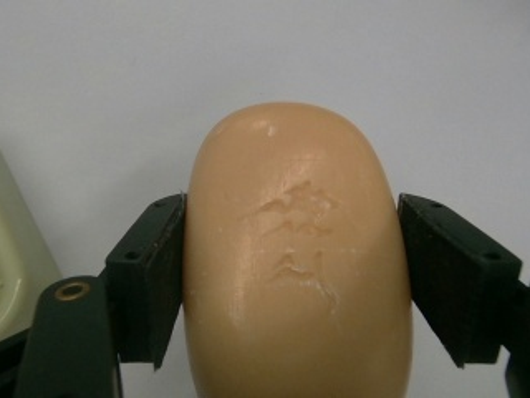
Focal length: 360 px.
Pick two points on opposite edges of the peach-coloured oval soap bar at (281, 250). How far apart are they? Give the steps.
Real size ≈ 5.1 cm
Opposite edges: (186, 250), (403, 250)
Apparent size = 403 - 186 = 217 px
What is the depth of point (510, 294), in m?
0.066
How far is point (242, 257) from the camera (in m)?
0.076
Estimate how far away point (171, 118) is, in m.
0.199
